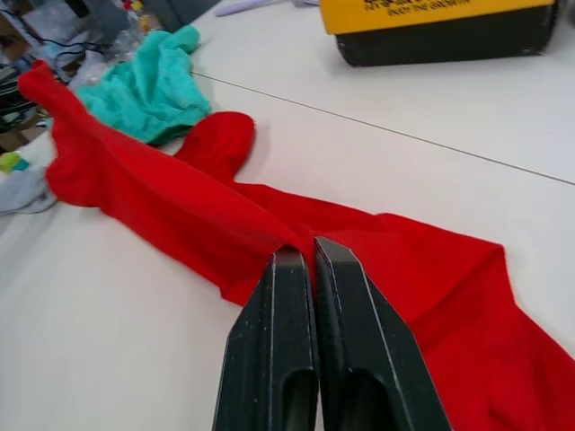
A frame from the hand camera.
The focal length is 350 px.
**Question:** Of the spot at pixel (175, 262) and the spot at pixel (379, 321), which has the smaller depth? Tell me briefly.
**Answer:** Should be the spot at pixel (379, 321).

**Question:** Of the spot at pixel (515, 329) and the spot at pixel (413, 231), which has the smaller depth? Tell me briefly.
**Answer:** Should be the spot at pixel (515, 329).

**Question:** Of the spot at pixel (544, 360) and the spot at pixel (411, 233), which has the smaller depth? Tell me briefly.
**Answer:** Should be the spot at pixel (544, 360).

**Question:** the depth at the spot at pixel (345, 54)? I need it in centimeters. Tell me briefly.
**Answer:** It's roughly 40.0 cm from the lens.

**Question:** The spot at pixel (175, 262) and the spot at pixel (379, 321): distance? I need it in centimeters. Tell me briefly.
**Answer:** approx 26.9 cm

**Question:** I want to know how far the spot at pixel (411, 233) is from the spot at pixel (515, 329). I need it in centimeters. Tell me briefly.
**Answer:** I'd say 7.4 cm.

